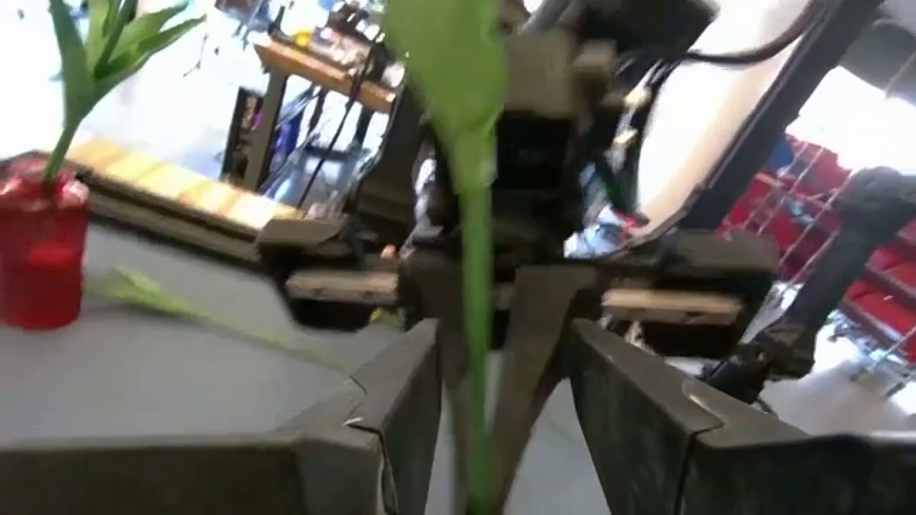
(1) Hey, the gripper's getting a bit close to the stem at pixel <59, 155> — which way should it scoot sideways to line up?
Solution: Left
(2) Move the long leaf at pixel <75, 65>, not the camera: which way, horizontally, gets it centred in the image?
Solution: Right
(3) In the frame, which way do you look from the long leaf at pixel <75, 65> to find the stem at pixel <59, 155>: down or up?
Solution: Down
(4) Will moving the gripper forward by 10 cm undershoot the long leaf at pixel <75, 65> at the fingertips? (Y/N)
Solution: Y
